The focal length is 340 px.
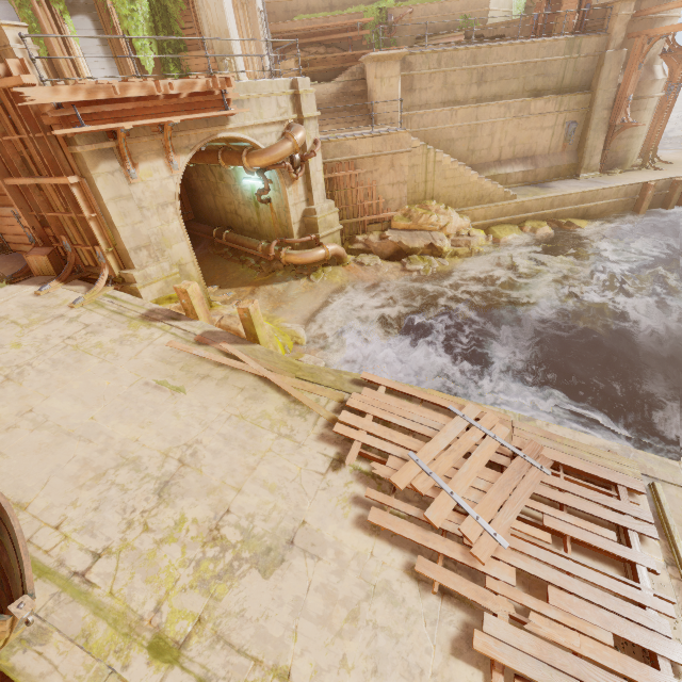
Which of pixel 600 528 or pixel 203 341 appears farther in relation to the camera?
pixel 203 341

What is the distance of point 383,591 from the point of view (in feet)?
15.0

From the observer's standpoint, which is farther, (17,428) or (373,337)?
(373,337)

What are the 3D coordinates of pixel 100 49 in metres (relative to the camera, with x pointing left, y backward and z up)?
(11.04, -15.66, 13.39)

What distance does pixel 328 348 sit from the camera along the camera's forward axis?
1038 centimetres

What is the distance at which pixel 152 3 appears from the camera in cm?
1576

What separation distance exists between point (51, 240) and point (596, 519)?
1462 cm

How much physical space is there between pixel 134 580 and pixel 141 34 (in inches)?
856

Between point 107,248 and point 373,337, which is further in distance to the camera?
point 373,337

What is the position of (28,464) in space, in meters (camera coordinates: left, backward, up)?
(5.08, -5.54, -2.00)

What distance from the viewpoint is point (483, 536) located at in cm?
496

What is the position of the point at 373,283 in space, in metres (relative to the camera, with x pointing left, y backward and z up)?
(-1.30, -13.62, 2.28)

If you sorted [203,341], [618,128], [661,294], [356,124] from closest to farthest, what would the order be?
[203,341], [661,294], [356,124], [618,128]

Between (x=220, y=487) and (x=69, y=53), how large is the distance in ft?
66.8

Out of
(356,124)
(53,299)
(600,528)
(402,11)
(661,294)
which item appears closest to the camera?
(600,528)

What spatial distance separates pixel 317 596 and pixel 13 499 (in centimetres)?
473

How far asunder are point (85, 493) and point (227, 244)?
12306mm

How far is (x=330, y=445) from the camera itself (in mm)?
6266

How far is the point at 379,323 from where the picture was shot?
40.2ft

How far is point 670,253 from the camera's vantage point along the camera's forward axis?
15.6 meters

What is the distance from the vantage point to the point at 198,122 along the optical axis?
9.53 m

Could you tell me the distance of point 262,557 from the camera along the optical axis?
4.76m

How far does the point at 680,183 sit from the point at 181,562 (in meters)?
24.8
